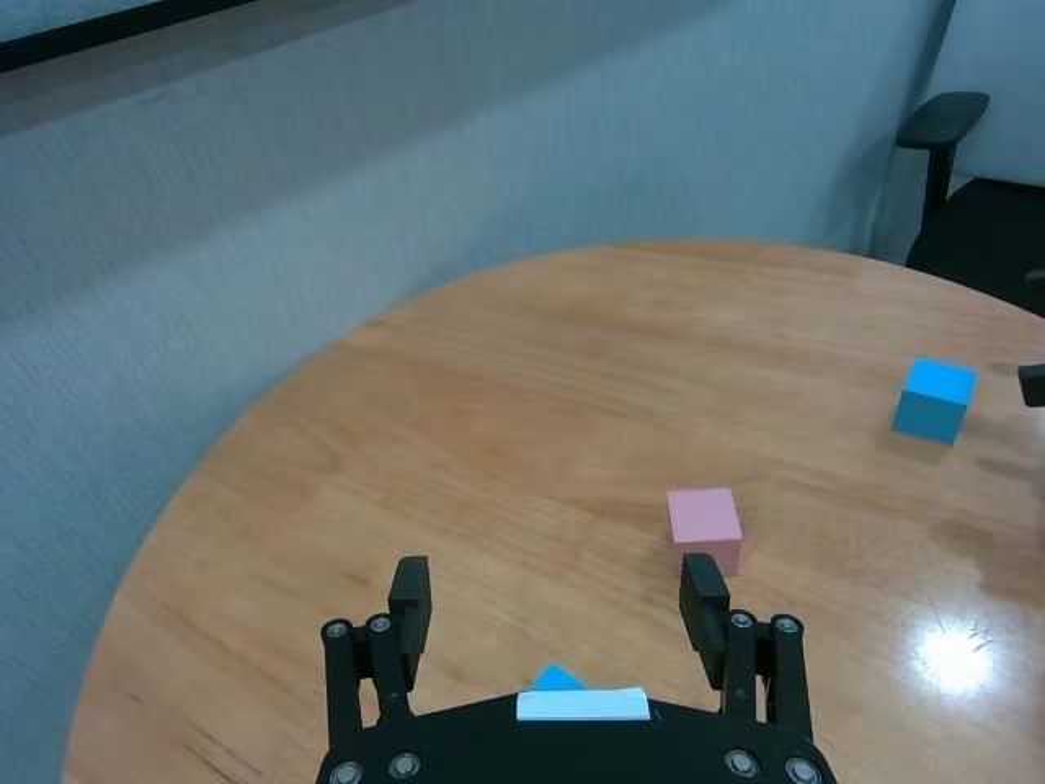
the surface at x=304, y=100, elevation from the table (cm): 17.4
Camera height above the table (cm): 27.9
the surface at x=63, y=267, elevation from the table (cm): 13.8
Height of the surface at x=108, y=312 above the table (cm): 10.3
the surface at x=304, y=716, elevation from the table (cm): 0.0
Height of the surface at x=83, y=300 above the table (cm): 11.6
